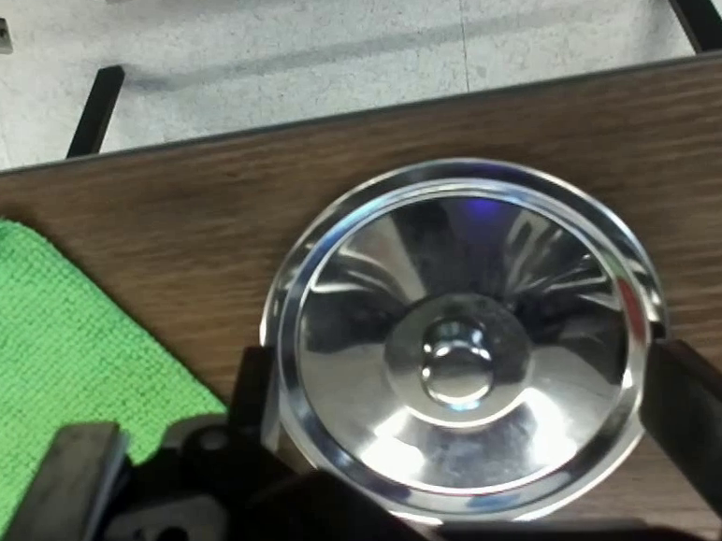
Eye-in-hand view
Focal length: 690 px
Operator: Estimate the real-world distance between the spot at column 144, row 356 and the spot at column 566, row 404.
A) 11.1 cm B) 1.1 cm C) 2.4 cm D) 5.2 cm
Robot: A
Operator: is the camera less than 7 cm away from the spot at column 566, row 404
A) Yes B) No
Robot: B
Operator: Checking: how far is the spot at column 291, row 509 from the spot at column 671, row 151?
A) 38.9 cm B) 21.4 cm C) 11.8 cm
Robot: C
